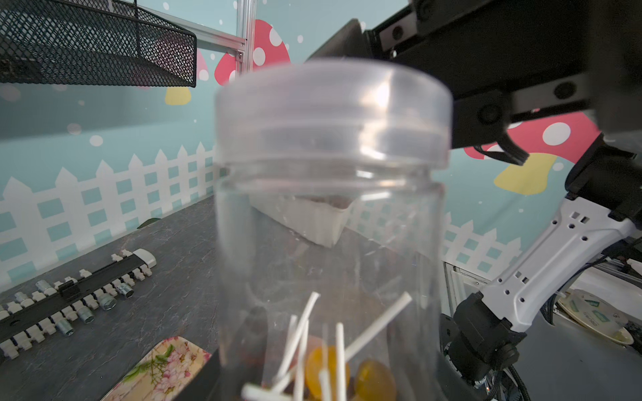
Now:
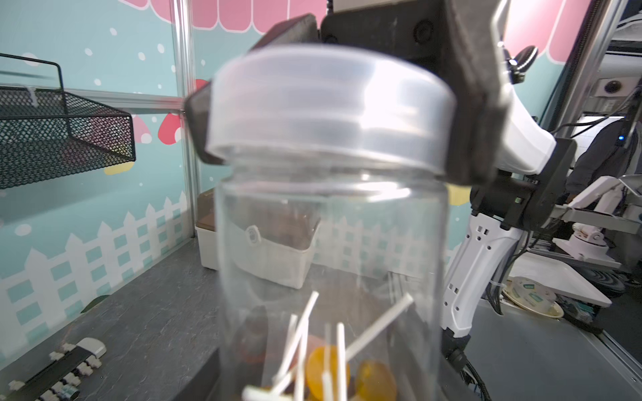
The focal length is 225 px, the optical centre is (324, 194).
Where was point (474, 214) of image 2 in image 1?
[571, 197]
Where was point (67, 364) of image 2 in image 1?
[125, 266]
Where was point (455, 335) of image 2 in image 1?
[513, 328]
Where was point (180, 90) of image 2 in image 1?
[239, 29]
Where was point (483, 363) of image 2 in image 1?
[525, 368]
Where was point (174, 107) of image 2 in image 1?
[231, 45]
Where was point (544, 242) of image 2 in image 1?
[615, 261]
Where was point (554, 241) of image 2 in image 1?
[629, 262]
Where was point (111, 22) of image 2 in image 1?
out of view
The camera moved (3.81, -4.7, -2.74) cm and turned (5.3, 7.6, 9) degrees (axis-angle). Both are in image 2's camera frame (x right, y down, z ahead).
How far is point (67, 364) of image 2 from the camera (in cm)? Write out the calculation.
Match in image 1: (125, 266)
Lens distortion: small, but non-square pixels can throw off triangulation
Estimated depth ≈ 39.1 cm
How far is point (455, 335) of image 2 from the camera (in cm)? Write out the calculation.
Match in image 1: (513, 328)
Lens distortion: small, but non-square pixels can throw off triangulation
Estimated depth ≈ 37.1 cm
